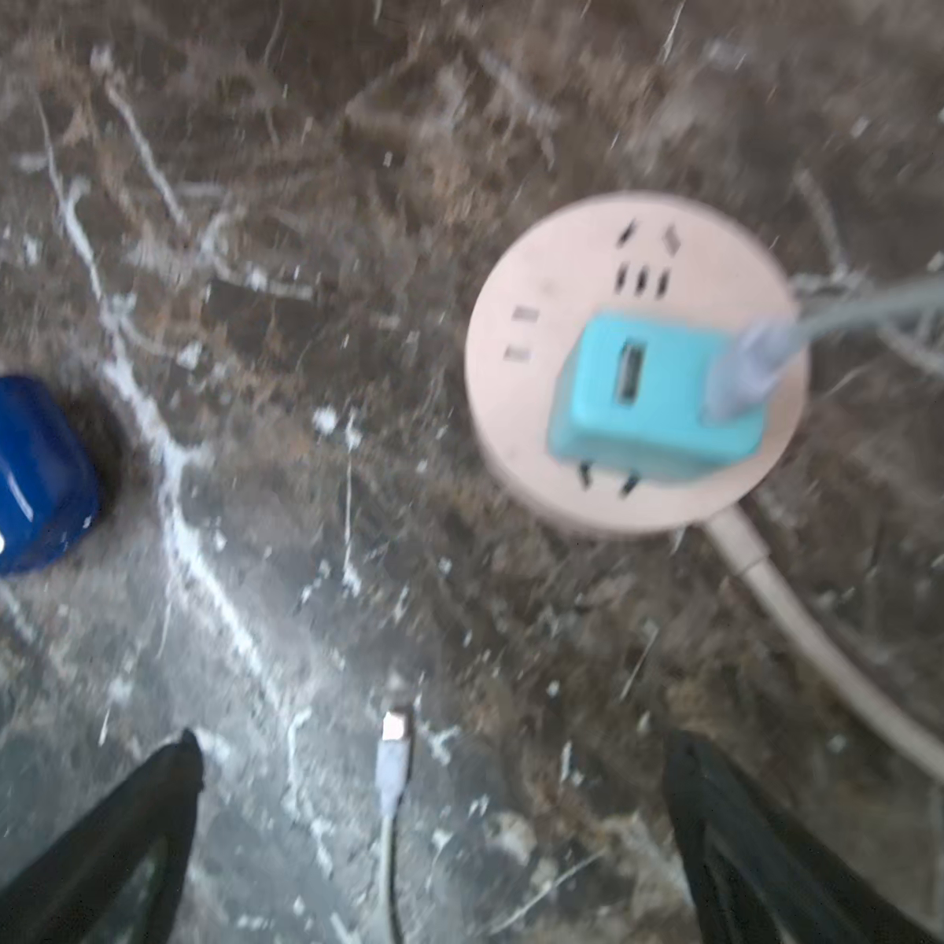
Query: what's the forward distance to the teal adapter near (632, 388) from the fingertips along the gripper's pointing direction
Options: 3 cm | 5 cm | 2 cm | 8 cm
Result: 5 cm
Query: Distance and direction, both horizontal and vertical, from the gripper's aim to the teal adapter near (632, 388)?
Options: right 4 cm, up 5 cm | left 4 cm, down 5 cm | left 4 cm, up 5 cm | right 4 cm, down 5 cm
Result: right 4 cm, up 5 cm
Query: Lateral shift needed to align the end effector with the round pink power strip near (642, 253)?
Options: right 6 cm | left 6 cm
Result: right 6 cm
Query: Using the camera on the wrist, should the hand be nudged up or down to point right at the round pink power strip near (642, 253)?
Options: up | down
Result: up
